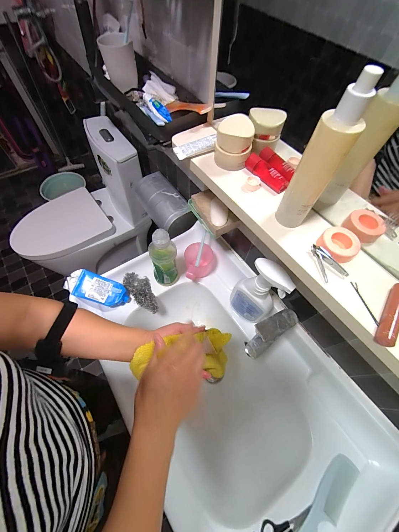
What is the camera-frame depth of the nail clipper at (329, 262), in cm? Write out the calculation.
Edge pixels: (312, 245), (327, 281)
Physical size across the line of sight ~ 5.5 cm
Size in the image = sqrt((327 - 312)**2 + (281 - 245)**2) = 39 px
Focal length ~ 220 px
Distance = focal length * physical size / size in the image = 220 * 5.5 / 39 = 31.0 cm
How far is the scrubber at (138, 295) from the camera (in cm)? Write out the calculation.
Edge pixels: (129, 272), (155, 313)
Physical size across the line of sight ~ 14.9 cm
Size in the image = sqrt((155 - 129)**2 + (313 - 272)**2) = 49 px
Distance = focal length * physical size / size in the image = 220 * 14.9 / 49 = 66.9 cm
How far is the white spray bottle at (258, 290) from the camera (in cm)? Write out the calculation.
Edge pixels: (235, 313), (281, 267)
Physical size across the line of sight ~ 16.1 cm
Size in the image = sqrt((281 - 235)**2 + (313 - 267)**2) = 65 px
Distance = focal length * physical size / size in the image = 220 * 16.1 / 65 = 54.5 cm
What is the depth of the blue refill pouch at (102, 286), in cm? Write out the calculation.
Edge pixels: (67, 279), (129, 300)
Physical size across the line of sight ~ 19.2 cm
Size in the image = sqrt((129 - 67)**2 + (300 - 279)**2) = 65 px
Distance = focal length * physical size / size in the image = 220 * 19.2 / 65 = 65.0 cm
